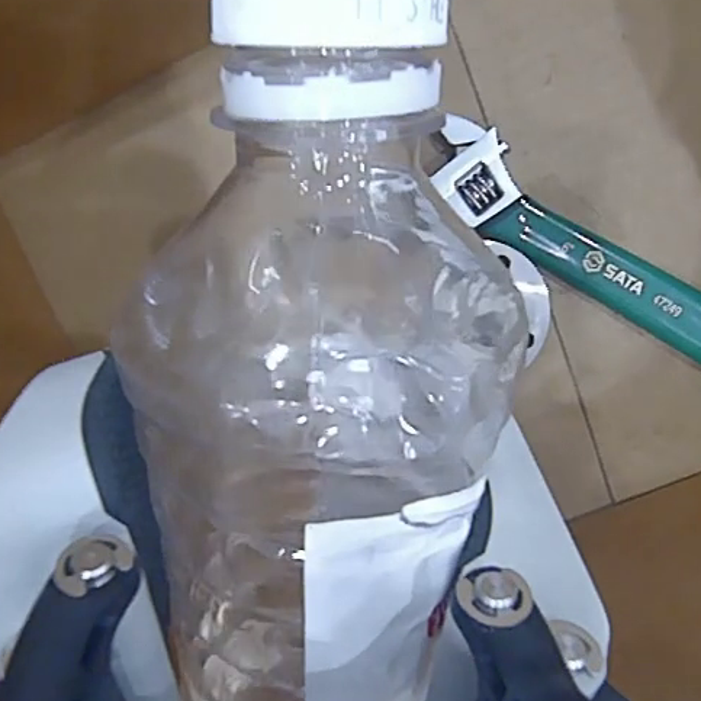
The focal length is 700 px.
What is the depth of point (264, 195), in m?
0.092
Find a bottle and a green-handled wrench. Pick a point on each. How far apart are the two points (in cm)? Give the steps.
Bottle: at (320, 353), depth ≈ 8.6 cm
Green-handled wrench: at (681, 315), depth ≈ 25.0 cm
Offset in the image plane ≈ 13.9 cm
Depth offset = 25.0 − 8.6 = 16.4 cm
Total distance = √(offset in the image plane² + depth offset²) = √(13.9² + 16.4²) = 21.5 cm
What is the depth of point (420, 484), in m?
0.093
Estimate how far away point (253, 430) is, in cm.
8.8
